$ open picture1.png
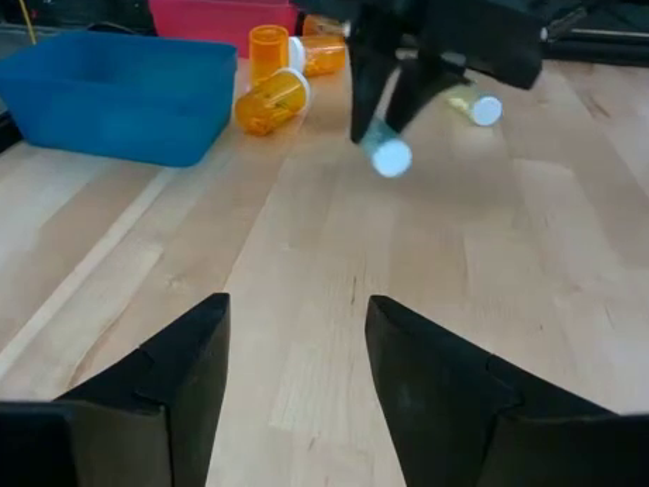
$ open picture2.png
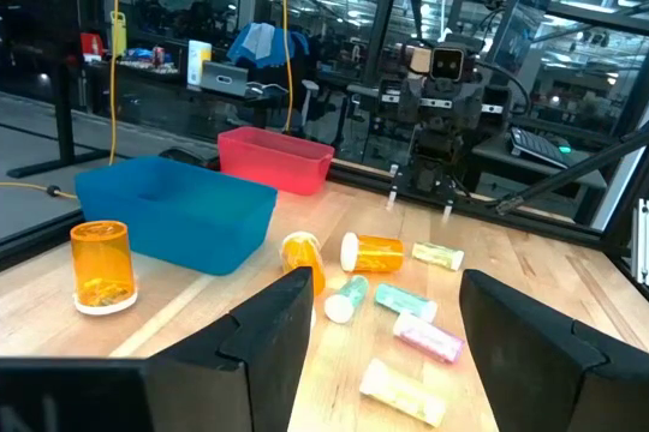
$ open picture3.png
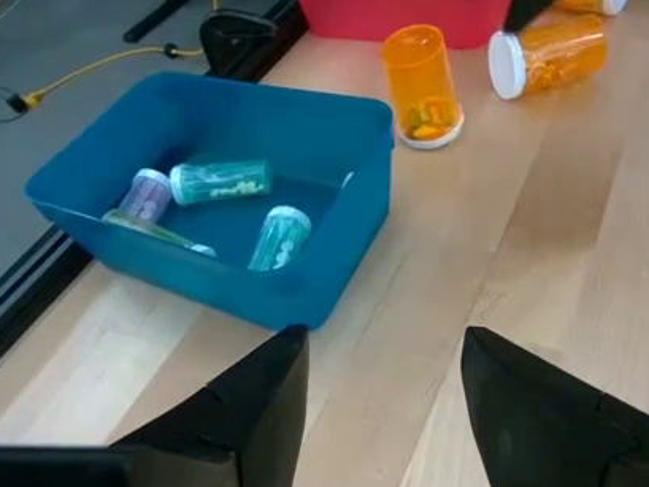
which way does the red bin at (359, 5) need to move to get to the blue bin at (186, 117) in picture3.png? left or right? left
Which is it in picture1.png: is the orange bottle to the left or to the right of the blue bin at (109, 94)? right
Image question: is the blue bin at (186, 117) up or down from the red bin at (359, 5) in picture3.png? down
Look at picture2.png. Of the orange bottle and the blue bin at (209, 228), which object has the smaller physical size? the orange bottle
